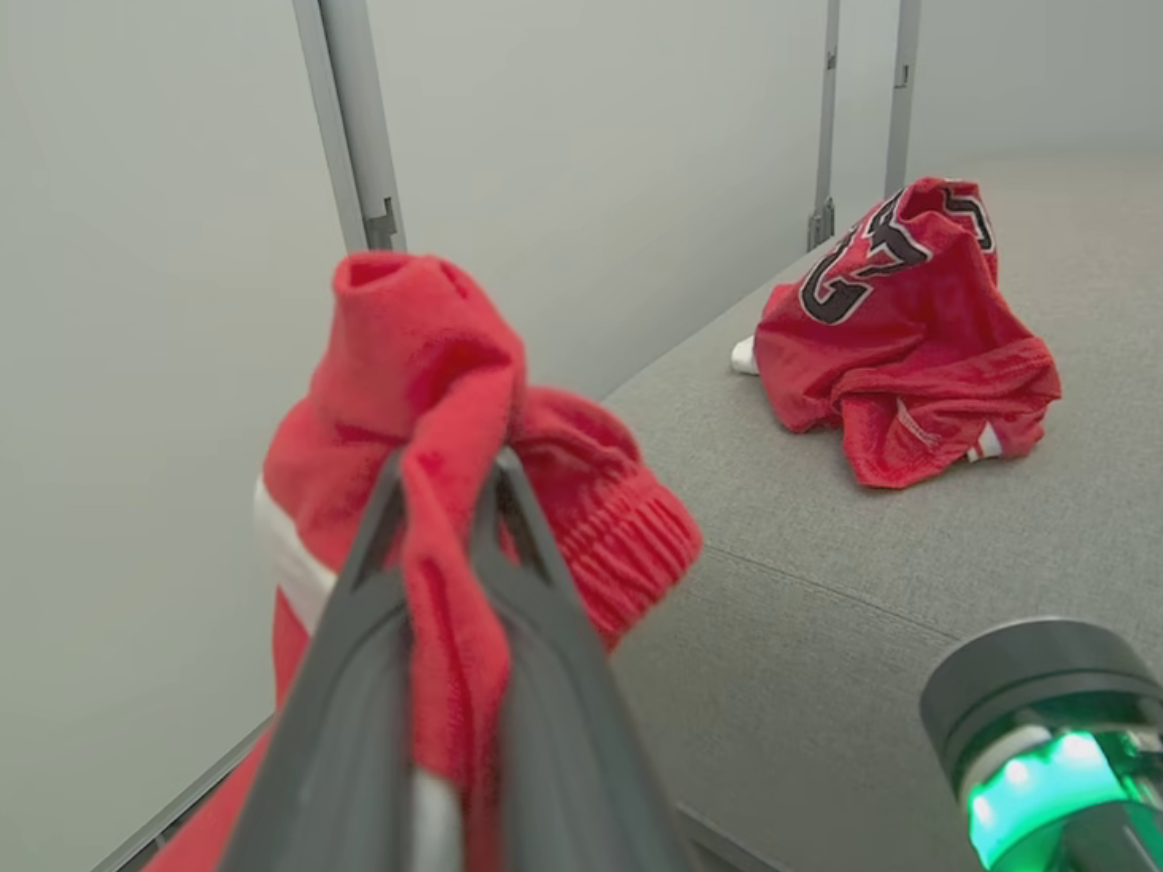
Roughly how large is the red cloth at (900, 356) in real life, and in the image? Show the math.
Physical size ≈ 14.6 cm
Edges: (848, 237), (948, 464)
Size in pixels = sqrt((948 - 848)^2 + (464 - 237)^2) = 248 px
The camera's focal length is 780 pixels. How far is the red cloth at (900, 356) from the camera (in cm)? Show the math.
Depth = focal length * physical size / size in pixels = 780 * 14.6 / 248 = 45.9 cm
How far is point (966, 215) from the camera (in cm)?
43.8
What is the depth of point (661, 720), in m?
0.52
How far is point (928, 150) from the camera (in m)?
1.28
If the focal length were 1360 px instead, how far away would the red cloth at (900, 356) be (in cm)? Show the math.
Depth = focal length * physical size / size in pixels = 1360 * 14.6 / 248 = 80.1 cm
